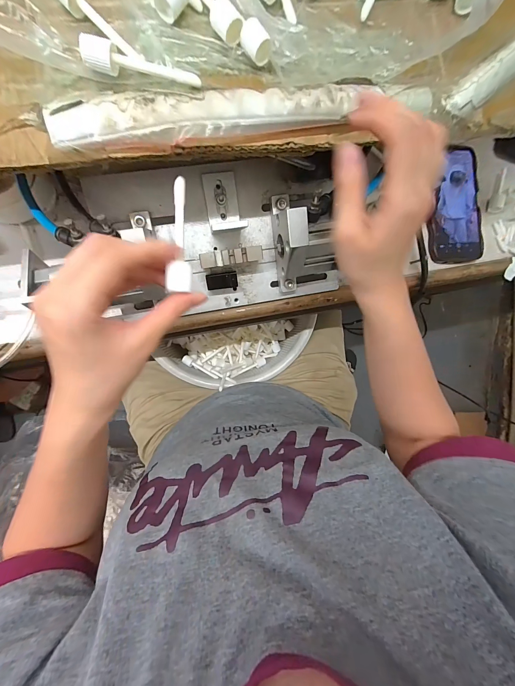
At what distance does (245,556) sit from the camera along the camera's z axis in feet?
0.59

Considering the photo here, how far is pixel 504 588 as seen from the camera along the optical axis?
0.14 m

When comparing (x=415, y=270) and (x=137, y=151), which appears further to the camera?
(x=415, y=270)

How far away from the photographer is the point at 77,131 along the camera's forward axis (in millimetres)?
198

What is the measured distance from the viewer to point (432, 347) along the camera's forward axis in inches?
53.10

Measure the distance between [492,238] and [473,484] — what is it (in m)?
0.39

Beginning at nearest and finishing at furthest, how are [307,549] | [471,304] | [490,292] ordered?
[307,549], [471,304], [490,292]

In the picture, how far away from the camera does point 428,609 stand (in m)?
0.15

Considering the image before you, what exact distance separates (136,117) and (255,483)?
29.2cm

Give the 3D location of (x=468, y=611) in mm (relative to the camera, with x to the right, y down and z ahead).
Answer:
(111, 141, 143)

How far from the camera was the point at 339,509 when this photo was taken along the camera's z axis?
0.20 metres

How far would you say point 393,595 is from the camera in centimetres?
15.0

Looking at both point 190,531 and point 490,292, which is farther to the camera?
point 490,292

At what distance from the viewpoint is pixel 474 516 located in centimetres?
19.4

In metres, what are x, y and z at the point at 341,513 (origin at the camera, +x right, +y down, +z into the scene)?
(0.060, 0.121, 0.194)

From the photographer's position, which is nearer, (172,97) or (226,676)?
(226,676)

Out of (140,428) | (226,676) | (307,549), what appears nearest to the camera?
(226,676)

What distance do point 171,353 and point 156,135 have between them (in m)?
0.41

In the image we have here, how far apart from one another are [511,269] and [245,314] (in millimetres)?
416

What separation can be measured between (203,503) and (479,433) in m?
1.55

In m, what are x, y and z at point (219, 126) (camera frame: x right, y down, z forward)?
(-0.028, -0.162, 0.204)

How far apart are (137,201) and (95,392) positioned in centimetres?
22.4

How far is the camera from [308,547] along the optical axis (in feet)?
0.57
